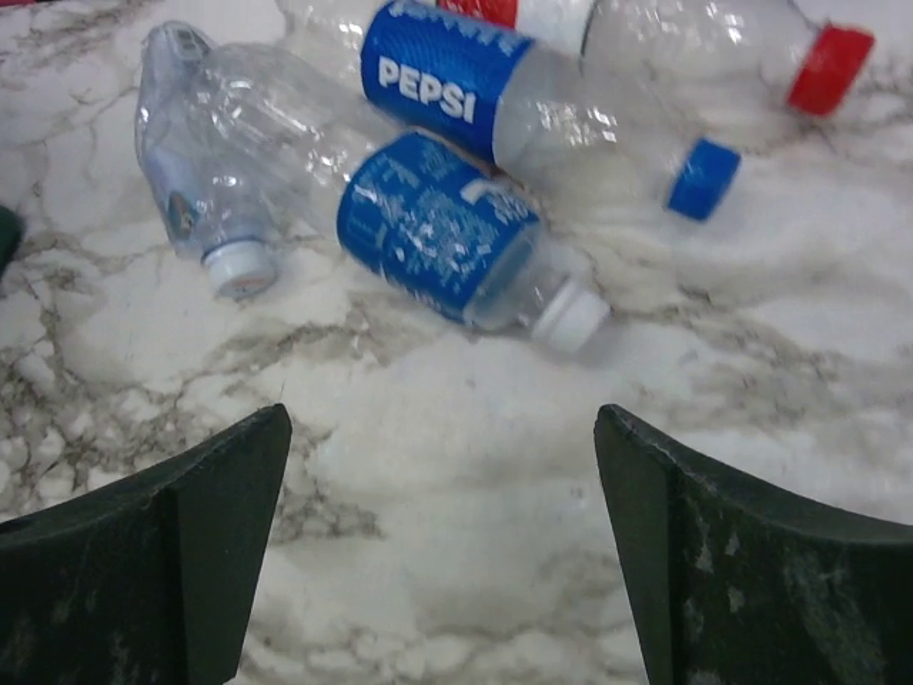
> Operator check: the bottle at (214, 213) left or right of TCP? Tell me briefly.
Hmm, left.
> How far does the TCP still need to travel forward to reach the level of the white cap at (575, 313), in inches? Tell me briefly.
Approximately 2.9 inches.
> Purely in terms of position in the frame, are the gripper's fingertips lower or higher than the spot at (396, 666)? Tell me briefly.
The gripper's fingertips are higher in the frame.
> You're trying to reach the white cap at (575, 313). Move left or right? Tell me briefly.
Should be right.
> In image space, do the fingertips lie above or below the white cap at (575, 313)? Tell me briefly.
The fingertips appear below the white cap at (575, 313) in the photo.
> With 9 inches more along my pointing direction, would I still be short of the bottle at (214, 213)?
nope
